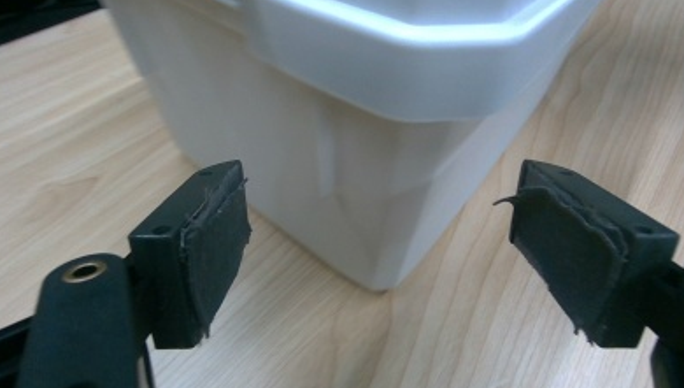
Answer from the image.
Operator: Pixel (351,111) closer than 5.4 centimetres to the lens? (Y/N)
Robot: N.
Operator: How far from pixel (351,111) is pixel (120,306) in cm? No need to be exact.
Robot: 7 centimetres.
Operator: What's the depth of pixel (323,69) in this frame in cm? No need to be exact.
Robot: 9 centimetres.
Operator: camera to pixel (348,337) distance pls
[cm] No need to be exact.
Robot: 17 centimetres.
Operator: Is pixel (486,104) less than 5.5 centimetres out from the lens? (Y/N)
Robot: N.
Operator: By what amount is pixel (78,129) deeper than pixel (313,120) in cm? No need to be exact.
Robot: 13 centimetres.
